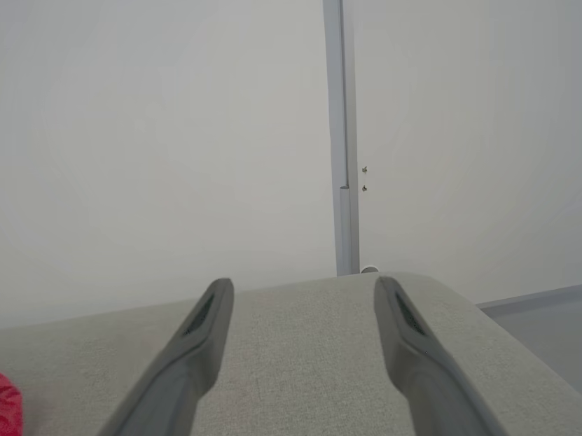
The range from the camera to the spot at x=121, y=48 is 0.529 m.
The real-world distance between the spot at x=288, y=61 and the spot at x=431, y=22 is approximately 0.289 m.
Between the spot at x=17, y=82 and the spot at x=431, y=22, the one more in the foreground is the spot at x=17, y=82.
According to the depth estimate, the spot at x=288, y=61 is 0.582 m from the camera.
